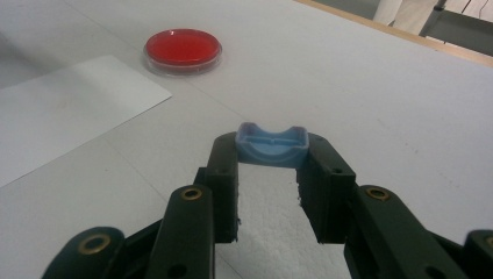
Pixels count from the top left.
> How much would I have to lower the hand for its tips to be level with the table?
55 mm
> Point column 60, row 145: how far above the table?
0 mm
